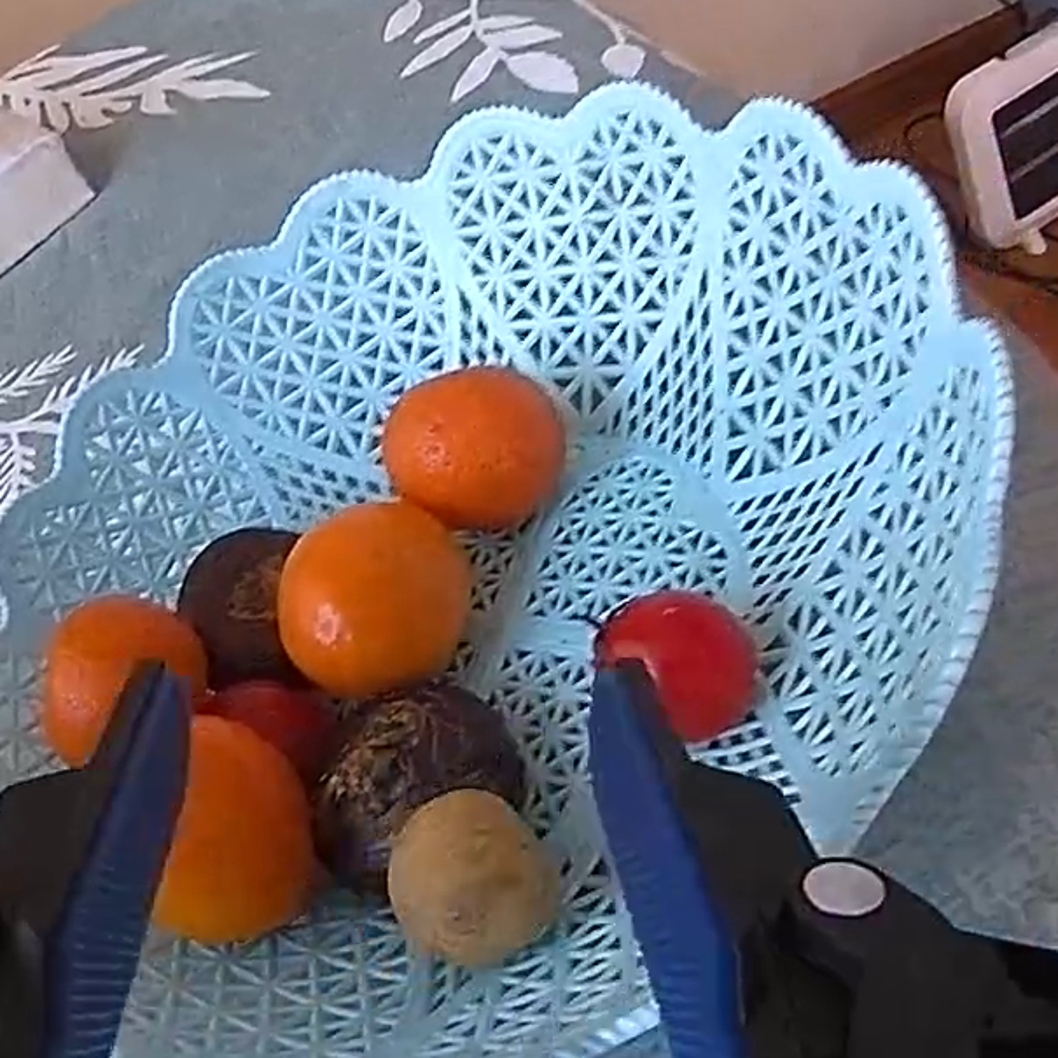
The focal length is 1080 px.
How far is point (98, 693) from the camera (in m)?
0.196
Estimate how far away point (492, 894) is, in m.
0.151
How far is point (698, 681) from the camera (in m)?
0.167
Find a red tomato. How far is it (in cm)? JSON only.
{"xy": [688, 642], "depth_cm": 16.9}
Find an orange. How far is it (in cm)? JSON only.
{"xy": [376, 579], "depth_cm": 19.9}
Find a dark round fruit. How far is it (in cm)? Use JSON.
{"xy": [415, 744], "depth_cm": 18.3}
